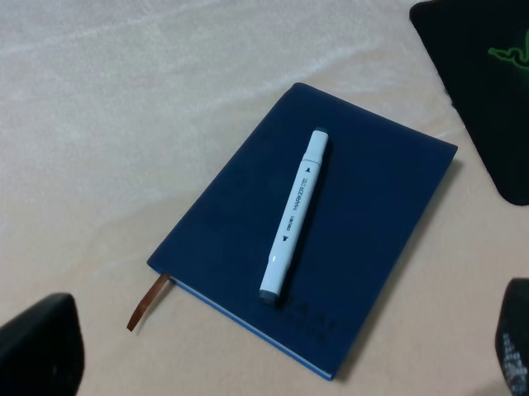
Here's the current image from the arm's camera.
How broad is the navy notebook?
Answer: 149 millimetres
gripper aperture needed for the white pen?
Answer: 15 millimetres
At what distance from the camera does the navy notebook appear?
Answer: 396 millimetres
